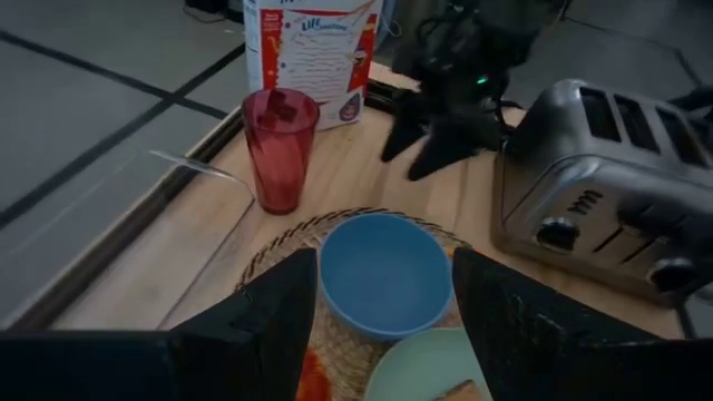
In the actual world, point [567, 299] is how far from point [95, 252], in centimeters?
48.1 centimeters
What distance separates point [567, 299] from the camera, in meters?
0.071 meters
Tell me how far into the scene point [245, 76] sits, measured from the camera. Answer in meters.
2.367 meters
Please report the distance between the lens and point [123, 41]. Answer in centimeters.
240.1 centimeters
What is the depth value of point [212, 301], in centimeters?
41.3 centimeters
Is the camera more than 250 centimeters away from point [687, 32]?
yes
